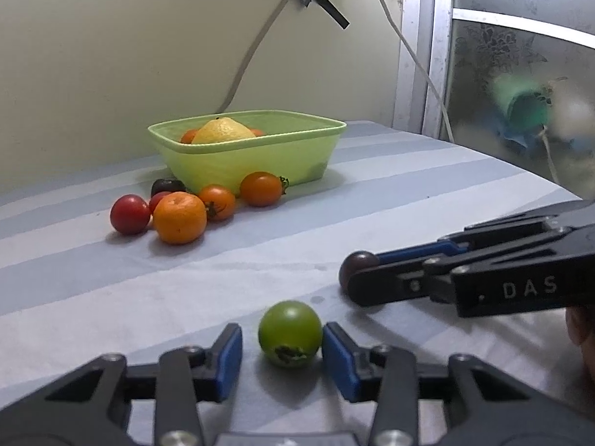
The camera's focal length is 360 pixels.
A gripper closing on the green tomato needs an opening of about 2.7 cm.
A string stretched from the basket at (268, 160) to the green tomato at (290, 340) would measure 20.3 cm.
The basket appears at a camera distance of 31.1 cm.
